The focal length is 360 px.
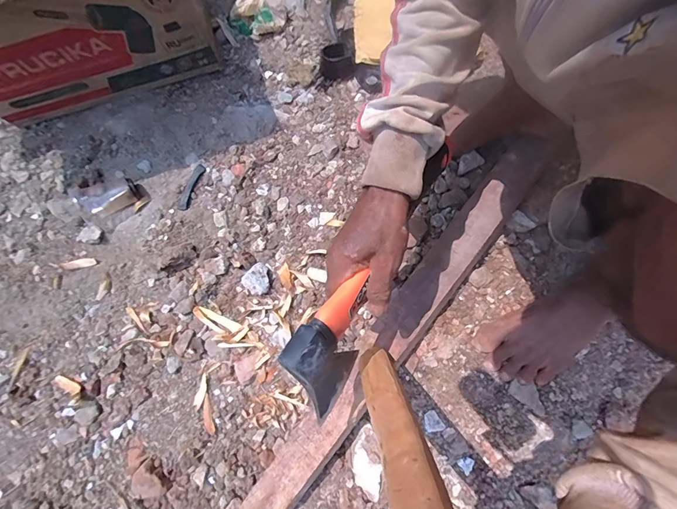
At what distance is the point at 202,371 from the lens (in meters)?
0.545

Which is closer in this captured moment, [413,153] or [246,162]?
[413,153]

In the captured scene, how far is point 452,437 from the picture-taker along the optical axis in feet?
1.593

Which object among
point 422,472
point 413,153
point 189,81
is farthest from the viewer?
point 189,81

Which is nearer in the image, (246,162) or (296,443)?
(296,443)

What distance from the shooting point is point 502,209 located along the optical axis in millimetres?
532

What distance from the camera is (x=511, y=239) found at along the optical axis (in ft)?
1.835

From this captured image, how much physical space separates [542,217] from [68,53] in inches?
31.31

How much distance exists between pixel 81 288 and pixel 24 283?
0.099 meters

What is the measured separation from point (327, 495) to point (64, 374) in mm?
433

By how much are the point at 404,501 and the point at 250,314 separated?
402mm

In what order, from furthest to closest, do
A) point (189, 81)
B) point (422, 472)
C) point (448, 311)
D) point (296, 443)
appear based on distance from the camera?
point (189, 81)
point (448, 311)
point (296, 443)
point (422, 472)

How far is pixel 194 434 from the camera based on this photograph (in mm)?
507

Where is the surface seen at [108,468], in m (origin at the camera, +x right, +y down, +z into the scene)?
(-0.328, 0.305, 0.511)

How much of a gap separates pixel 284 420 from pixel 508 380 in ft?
1.046

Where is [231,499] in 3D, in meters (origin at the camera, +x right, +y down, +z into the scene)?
(-0.145, 0.330, 0.482)

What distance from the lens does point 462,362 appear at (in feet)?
1.656

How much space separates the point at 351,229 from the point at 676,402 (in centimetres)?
27.0

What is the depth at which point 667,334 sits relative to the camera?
0.173m

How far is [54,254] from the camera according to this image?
626 millimetres

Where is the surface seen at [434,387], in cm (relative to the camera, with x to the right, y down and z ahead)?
(13.3, 18.4, 49.8)

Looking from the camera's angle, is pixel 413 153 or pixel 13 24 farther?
pixel 13 24

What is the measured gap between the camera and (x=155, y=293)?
58.5 centimetres
